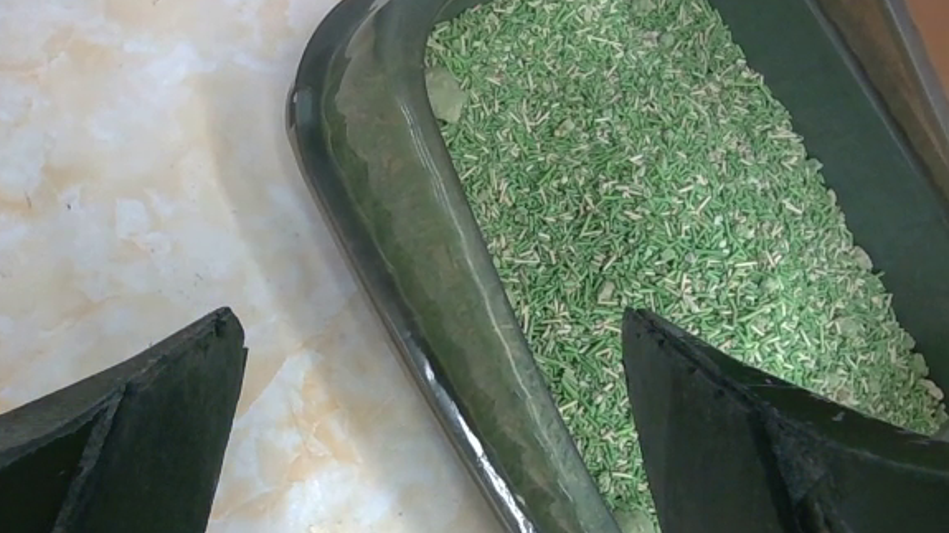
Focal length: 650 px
Query: How far ahead, along the approach direction, is the green litter at <636, 169> from the gripper fingers?
Result: 14.2 centimetres
